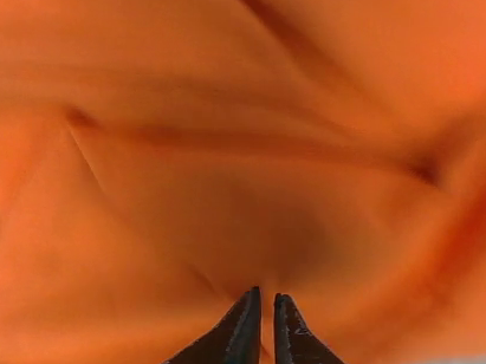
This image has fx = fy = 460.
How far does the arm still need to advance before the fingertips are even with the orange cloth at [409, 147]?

0.039 metres.

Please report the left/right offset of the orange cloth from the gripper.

0.045 metres right.

